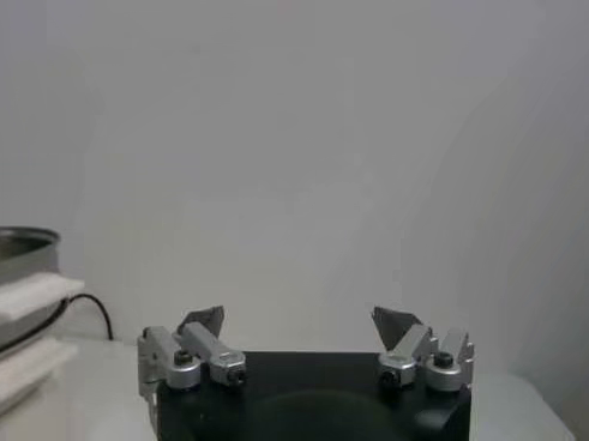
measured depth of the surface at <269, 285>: 61 cm
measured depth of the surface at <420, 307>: 58 cm
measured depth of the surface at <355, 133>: 55 cm
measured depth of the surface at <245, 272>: 61 cm
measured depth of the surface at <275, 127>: 57 cm
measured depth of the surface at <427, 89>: 53 cm
